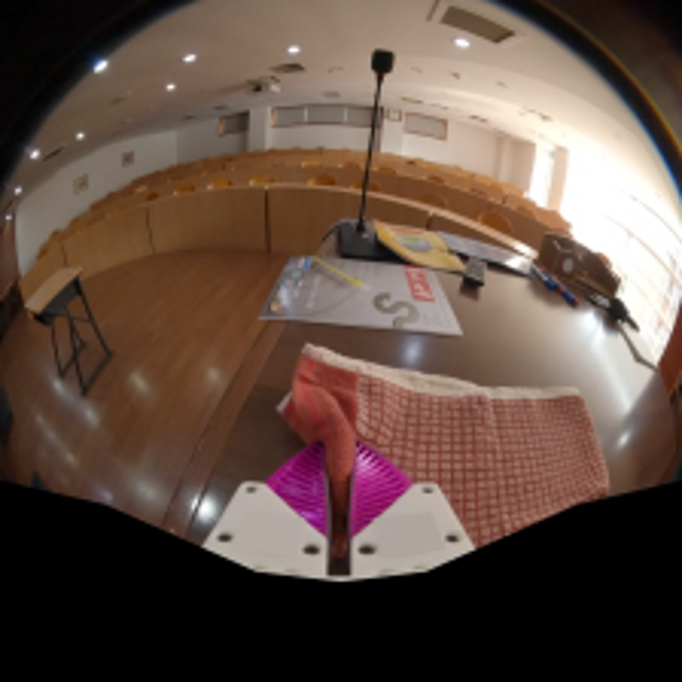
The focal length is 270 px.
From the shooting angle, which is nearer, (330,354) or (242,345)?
(330,354)

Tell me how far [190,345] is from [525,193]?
614.1 centimetres

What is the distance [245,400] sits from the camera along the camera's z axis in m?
0.251

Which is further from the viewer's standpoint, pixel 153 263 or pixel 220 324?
pixel 153 263

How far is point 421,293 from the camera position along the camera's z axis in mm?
428

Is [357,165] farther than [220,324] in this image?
Yes

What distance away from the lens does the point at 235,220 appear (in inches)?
102.68

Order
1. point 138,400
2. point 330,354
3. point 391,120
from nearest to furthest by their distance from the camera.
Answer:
point 330,354 < point 138,400 < point 391,120

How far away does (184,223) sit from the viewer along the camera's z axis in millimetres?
2635

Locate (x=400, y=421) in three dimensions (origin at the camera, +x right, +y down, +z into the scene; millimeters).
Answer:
(53, 73, 227)

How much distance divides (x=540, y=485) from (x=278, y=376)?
0.963 feet

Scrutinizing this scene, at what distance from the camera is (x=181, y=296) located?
2.079m

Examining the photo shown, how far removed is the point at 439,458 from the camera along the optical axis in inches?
7.75

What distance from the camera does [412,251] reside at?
0.568m

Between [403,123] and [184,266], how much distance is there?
6327mm

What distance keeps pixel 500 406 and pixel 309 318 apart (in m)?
0.264

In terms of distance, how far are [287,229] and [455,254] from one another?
2.360m

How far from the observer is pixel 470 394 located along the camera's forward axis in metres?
0.259

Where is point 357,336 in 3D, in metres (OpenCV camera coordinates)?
(0.021, -0.005, 0.337)

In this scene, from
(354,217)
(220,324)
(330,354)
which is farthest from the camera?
(354,217)

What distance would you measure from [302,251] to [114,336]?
2.083 m

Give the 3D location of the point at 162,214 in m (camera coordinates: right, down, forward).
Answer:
(-2.269, -1.593, 2.519)

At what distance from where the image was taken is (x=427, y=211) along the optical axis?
1768 millimetres
